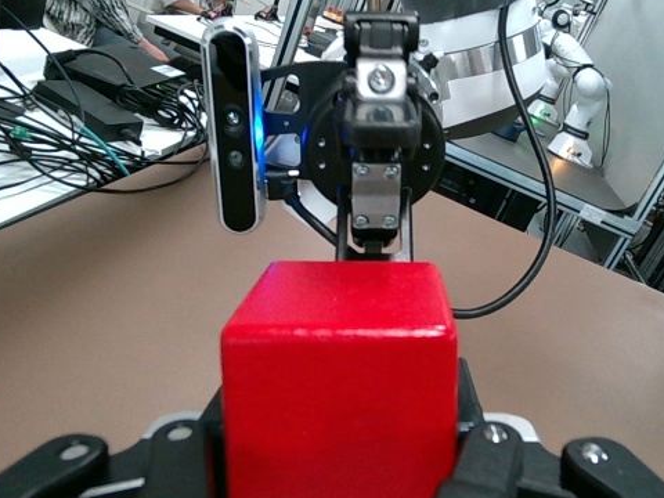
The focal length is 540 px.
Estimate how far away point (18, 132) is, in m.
0.767
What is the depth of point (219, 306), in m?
0.638
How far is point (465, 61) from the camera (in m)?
0.379
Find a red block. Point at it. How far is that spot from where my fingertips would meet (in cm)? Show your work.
Where the fingertips would meet: at (351, 385), depth ≈ 16.4 cm
Red block: at (339, 350), depth ≈ 11.1 cm
Ahead = object depth − fingertip depth = 11.1 − 16.4 = -5.3 cm
Right of the fingertips ≈ 0.1 cm
Down from the fingertips ≈ -2.8 cm
Straight-line distance = √(ahead² + right² + down²) = √((-5.3)² + 0.1² + (-2.8)²) = 6.0 cm
